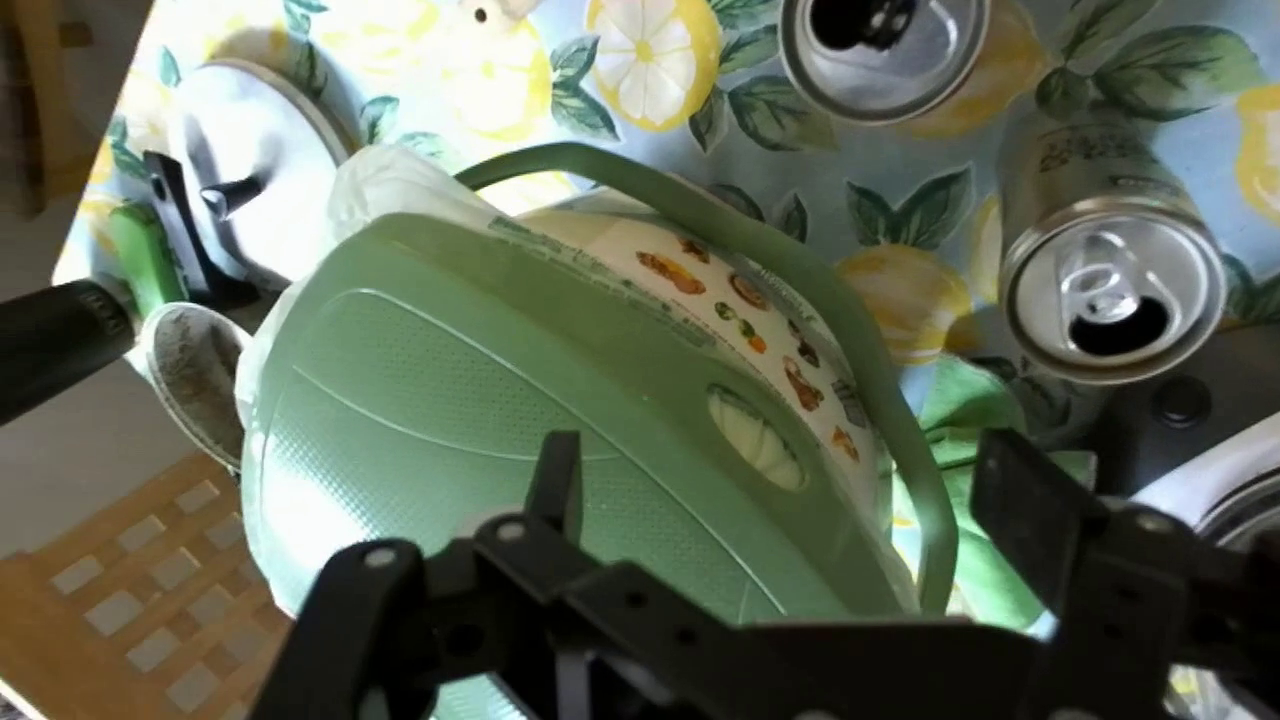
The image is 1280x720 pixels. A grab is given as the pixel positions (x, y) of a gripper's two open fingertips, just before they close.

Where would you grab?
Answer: [[967, 292], [1253, 221]]

